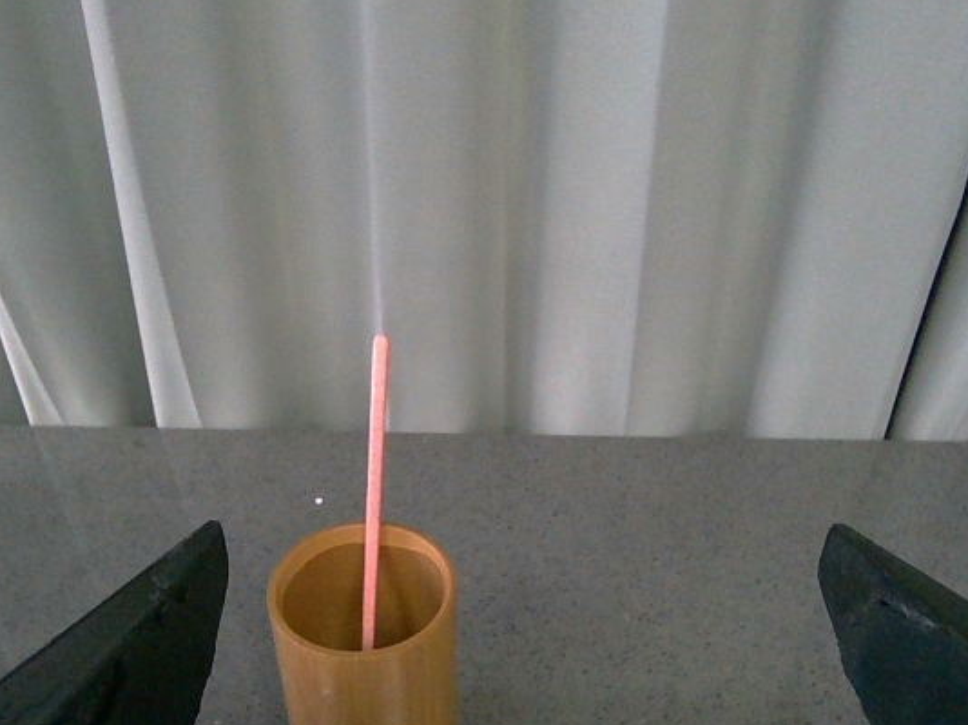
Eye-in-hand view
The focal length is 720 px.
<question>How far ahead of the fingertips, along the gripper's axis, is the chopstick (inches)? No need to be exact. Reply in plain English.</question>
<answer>About 8 inches along the axis.</answer>
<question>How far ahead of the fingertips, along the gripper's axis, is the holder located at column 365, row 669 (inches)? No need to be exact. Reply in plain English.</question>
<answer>About 4 inches along the axis.</answer>
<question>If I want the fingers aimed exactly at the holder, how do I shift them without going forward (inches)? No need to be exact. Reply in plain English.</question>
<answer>About 2 inches left and 7 inches down.</answer>
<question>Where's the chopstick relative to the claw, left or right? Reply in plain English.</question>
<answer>The answer is left.</answer>
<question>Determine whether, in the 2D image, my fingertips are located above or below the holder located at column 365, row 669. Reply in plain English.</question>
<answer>In the 2D image, the fingertips are above the holder located at column 365, row 669.</answer>
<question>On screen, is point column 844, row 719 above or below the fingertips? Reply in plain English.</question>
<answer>In the image, point column 844, row 719 is below the fingertips.</answer>
